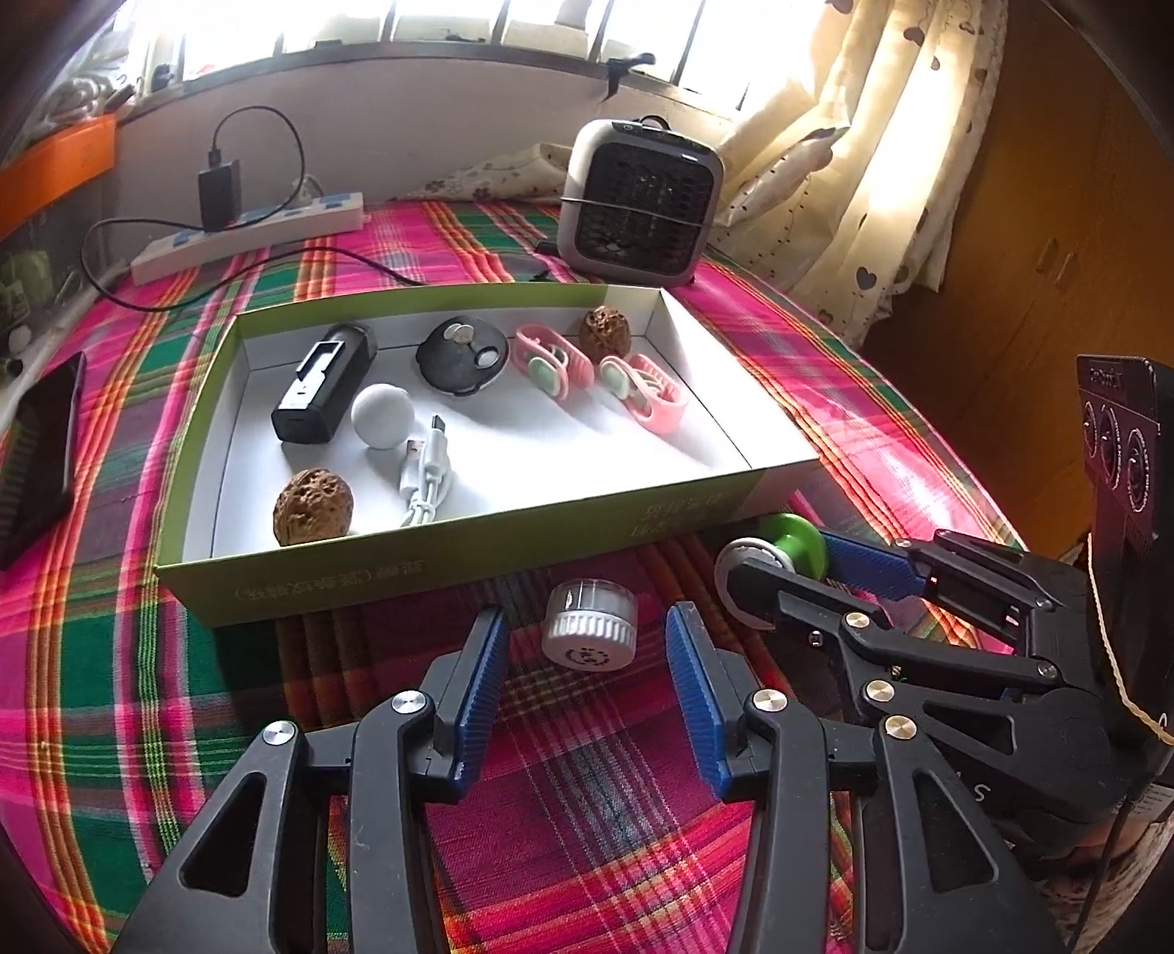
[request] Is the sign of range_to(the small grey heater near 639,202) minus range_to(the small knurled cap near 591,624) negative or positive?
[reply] positive
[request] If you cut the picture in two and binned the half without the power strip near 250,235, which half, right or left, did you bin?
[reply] right
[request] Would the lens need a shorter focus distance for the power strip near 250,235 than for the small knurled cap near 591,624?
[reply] no
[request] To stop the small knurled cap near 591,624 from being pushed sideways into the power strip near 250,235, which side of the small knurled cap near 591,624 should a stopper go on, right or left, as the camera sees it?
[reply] left
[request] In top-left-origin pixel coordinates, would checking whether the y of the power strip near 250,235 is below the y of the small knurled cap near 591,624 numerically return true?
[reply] yes
